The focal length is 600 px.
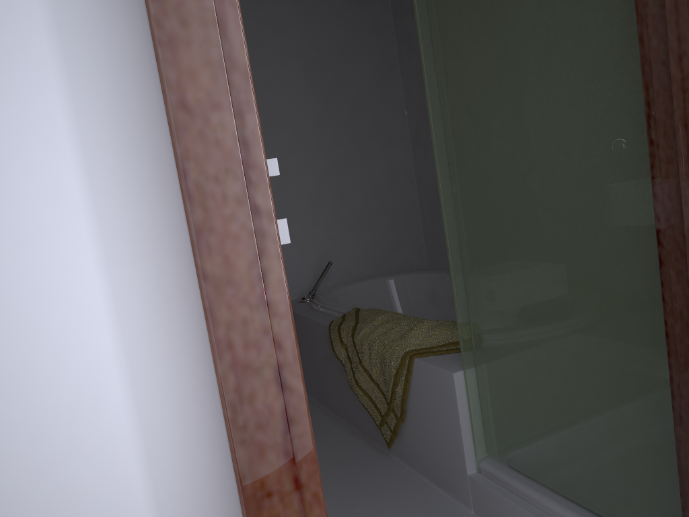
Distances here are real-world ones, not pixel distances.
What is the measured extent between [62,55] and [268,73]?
2921 mm

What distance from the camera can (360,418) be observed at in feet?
8.30

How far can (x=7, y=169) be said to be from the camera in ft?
1.70

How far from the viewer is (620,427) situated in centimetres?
132

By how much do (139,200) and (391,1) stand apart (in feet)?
11.2

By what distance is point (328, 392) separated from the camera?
2.84m

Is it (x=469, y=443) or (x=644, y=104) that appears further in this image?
(x=469, y=443)

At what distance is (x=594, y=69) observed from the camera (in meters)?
1.20

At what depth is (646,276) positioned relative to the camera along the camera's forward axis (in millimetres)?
1184

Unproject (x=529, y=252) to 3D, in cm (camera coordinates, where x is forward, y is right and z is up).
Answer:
(148, 46, 2)

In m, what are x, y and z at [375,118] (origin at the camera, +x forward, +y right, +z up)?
(3.61, 0.19, 0.84)

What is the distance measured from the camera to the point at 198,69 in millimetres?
531

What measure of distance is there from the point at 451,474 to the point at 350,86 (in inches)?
93.5

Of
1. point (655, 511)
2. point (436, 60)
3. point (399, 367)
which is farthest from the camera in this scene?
point (399, 367)

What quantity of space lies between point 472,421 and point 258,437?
1.35 m

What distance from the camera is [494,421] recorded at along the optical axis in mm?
1750

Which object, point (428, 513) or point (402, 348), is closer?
point (428, 513)

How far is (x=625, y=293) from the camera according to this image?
1237 mm

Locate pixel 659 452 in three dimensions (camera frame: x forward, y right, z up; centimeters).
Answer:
(124, 65, -40)

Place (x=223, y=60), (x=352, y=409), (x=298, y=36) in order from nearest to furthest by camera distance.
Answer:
(x=223, y=60), (x=352, y=409), (x=298, y=36)

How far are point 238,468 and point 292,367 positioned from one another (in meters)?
0.11

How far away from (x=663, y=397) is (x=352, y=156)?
8.49 feet
